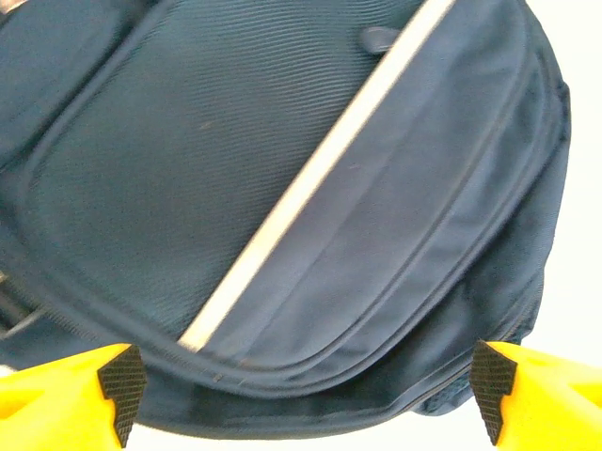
In the left-right direction, the bag near (293, 197) is displaced from the claw by 0.5 cm left.
Along the tool axis, the bag near (293, 197) sits beyond the tool tip by 7.8 cm.
To aim directly at the bag near (293, 197), the end effector must shift, in its own camera frame, up.
